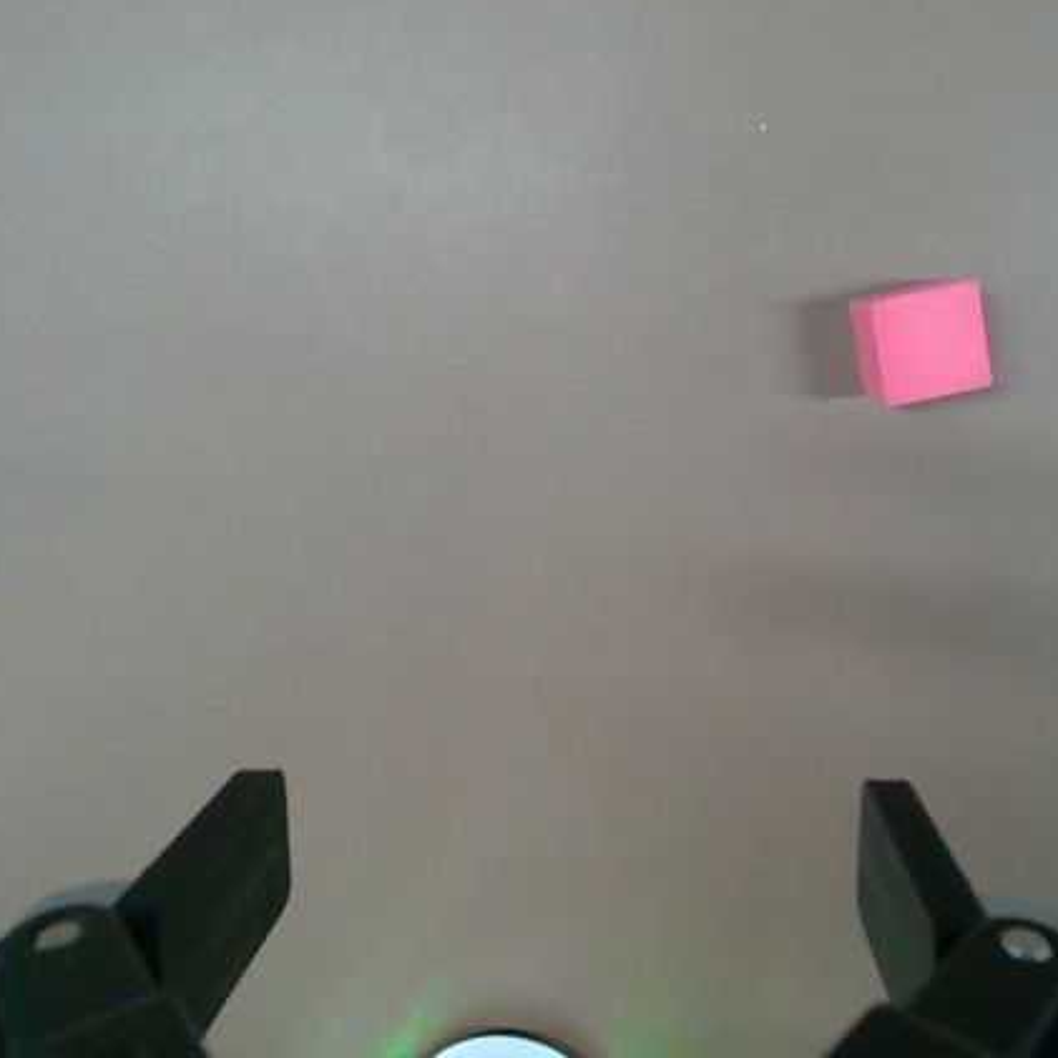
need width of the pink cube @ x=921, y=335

6.7 centimetres.

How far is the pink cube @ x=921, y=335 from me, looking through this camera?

53.2 centimetres.

